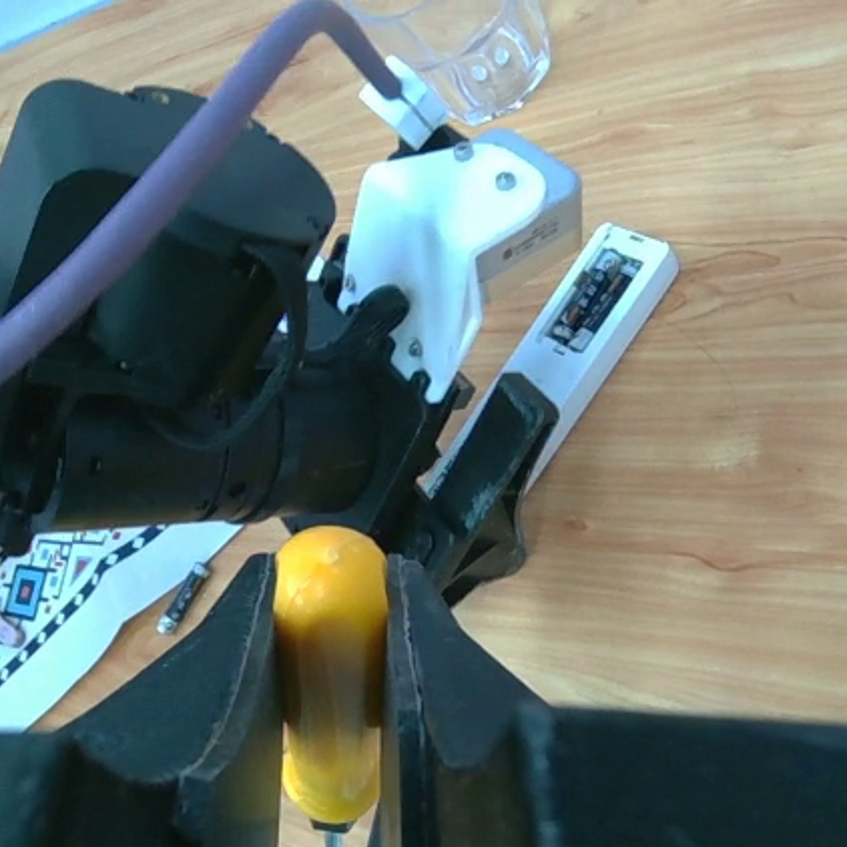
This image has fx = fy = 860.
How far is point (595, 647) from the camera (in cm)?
33.7
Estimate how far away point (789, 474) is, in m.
0.317
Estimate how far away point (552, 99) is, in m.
0.437
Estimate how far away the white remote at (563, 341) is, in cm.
36.9
